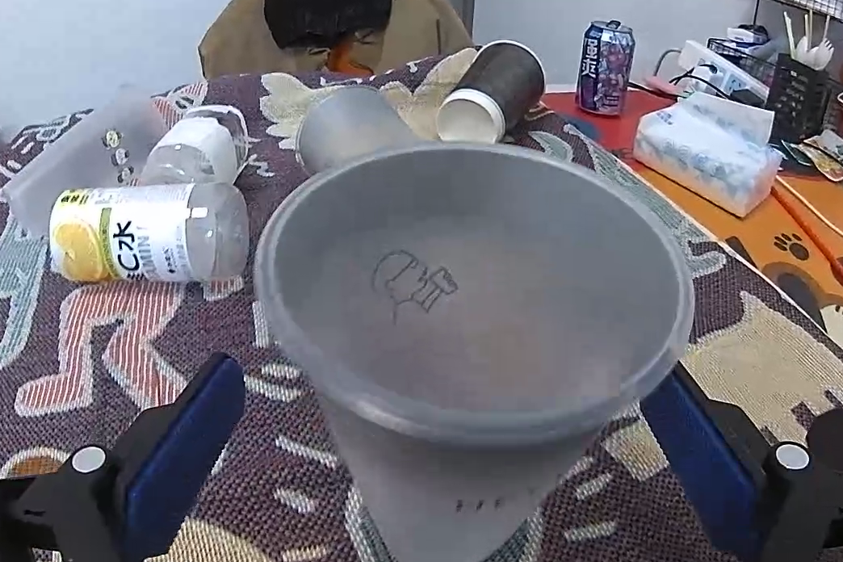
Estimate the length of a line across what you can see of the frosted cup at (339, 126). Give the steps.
Real size ≈ 7.8 cm
Endpoints: (295, 140), (394, 109)
Apparent size = √((394 − 295)² + (140 − 109)²) = 104 px
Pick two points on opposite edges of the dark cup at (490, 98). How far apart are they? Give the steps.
Real size ≈ 6.9 cm
Endpoints: (463, 78), (521, 120)
Apparent size = √((521 − 463)² + (120 − 78)²) = 72 px
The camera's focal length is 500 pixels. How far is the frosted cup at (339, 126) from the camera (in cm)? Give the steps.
Distance = focal length × real size / apparent size = 500 × 7.8 / 104 = 37.5 cm
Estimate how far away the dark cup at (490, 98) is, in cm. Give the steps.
Distance = focal length × real size / apparent size = 500 × 6.9 / 72 = 47.9 cm
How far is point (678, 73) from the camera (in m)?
0.76
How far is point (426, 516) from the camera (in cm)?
10.2
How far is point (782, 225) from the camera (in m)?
0.41
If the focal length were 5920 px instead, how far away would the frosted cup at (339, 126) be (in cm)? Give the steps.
Distance = focal length × real size / apparent size = 5920 × 7.8 / 104 = 444.0 cm
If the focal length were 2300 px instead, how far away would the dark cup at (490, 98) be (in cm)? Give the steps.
Distance = focal length × real size / apparent size = 2300 × 6.9 / 72 = 220.4 cm
